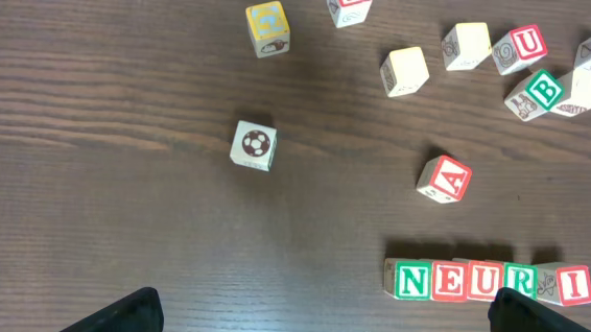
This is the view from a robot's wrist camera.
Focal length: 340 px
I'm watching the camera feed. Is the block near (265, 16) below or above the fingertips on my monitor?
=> In the 2D image, the block near (265, 16) is above the fingertips.
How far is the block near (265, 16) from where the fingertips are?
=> About 25.6 cm.
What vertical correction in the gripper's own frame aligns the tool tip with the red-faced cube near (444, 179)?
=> It's 4.4 cm down in the gripper's frame.
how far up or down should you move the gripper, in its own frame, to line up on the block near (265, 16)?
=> Move 7.7 cm up.
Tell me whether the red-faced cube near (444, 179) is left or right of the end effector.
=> Right for the red-faced cube near (444, 179).
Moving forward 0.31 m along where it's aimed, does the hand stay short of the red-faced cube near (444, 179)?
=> no
